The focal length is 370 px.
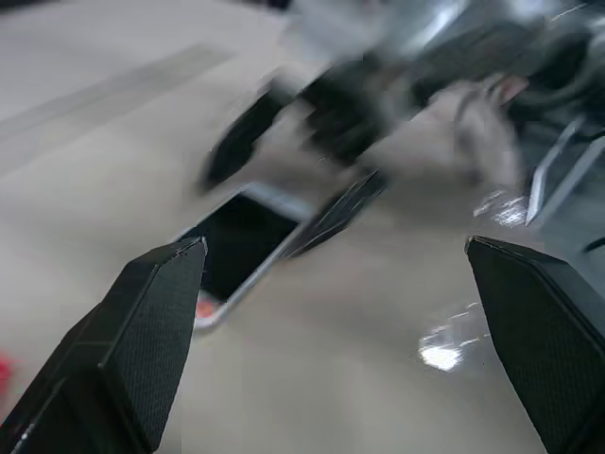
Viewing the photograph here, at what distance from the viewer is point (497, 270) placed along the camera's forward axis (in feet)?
0.28

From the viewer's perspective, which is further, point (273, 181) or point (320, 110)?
point (273, 181)

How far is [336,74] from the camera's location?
21.1cm

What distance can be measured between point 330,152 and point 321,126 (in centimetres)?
1.9

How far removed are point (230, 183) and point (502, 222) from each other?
8.30 inches

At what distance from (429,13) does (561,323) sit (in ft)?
0.62

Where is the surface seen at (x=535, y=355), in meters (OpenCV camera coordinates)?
(0.045, 0.024, 0.071)

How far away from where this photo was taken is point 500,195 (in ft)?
1.05

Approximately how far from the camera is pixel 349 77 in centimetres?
20.9

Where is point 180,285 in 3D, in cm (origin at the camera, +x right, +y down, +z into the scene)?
(-2.7, 1.3, 8.3)

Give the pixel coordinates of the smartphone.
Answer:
(240, 248)

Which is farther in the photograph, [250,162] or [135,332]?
[250,162]

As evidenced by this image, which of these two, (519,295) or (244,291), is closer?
(519,295)

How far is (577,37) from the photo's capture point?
26.9 cm

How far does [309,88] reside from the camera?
0.23 meters

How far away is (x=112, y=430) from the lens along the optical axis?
58 millimetres

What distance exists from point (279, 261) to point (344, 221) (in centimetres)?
5.2

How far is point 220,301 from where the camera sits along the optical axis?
190mm
